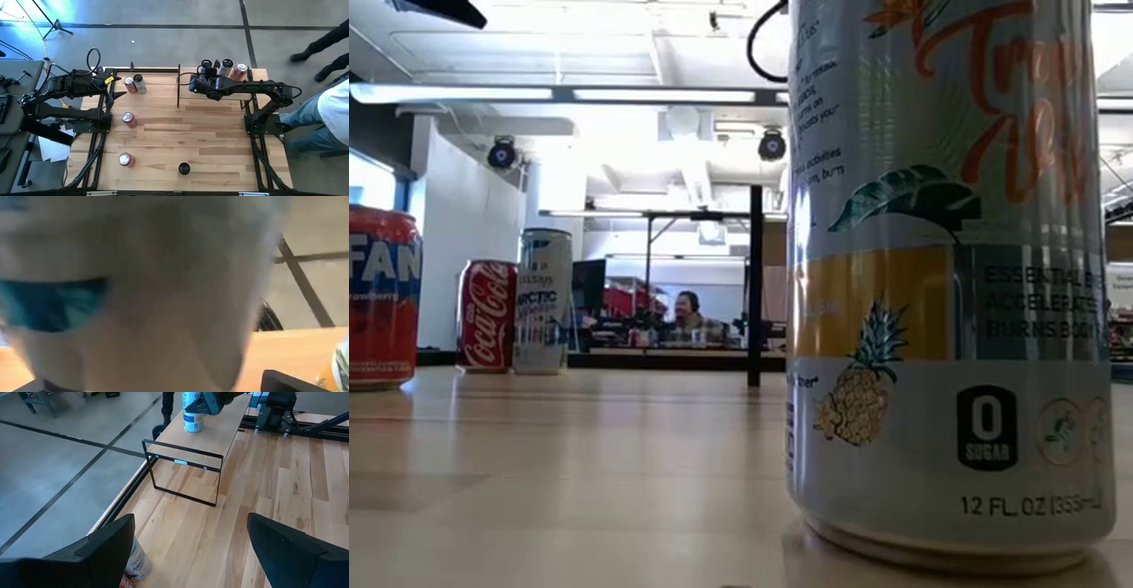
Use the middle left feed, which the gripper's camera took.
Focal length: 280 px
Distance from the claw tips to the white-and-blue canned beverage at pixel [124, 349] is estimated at 6.4 cm.
